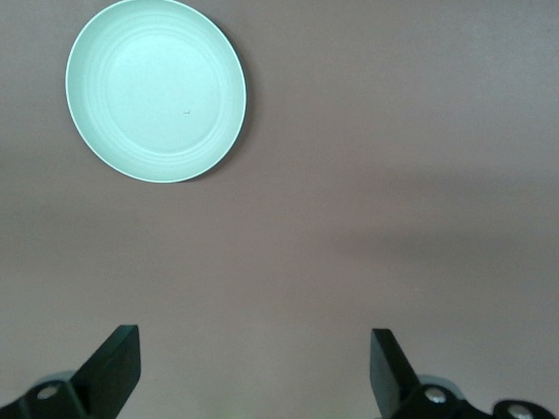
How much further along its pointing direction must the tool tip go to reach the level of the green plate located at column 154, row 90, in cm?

36.3 cm

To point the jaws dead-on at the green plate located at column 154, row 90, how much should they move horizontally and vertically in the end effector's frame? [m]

0.153 m to the left / 0.150 m up

